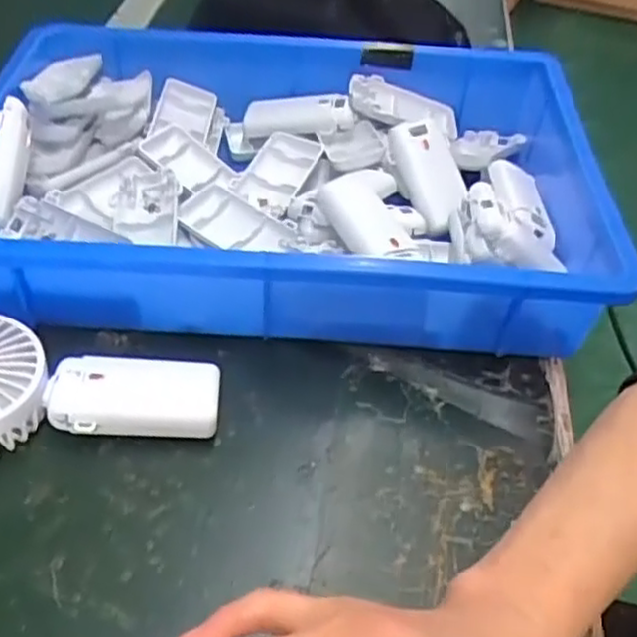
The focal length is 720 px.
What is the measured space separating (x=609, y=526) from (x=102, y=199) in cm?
40.2

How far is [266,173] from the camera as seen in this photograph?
566mm

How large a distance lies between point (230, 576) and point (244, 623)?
0.340 ft

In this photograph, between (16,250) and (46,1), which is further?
(46,1)

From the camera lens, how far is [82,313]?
1.497ft

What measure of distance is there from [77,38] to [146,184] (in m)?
0.184

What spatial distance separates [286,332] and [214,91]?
29.6 cm

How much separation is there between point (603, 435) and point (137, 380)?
245 mm

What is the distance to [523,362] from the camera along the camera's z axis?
18.36 inches

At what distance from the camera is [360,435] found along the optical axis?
0.421 m

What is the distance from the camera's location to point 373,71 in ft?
2.031

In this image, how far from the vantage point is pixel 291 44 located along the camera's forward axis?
2.038 ft

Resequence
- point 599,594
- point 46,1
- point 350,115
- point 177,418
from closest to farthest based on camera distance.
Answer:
point 599,594 < point 177,418 < point 350,115 < point 46,1

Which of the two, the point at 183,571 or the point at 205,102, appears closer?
the point at 183,571

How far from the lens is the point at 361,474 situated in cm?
40.4

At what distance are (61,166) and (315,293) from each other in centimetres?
25.0

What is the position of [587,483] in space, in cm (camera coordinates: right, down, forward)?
(11.5, 7.1, 30.9)

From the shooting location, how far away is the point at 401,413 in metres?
0.434

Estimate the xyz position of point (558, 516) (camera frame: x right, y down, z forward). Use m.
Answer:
(0.100, 0.083, 0.301)

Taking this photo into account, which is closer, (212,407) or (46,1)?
(212,407)

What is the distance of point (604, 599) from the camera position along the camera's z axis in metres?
0.284

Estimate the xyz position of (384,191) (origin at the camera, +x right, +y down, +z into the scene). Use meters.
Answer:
(0.050, -0.097, 0.553)

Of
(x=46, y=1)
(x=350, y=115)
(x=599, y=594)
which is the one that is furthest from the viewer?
(x=46, y=1)
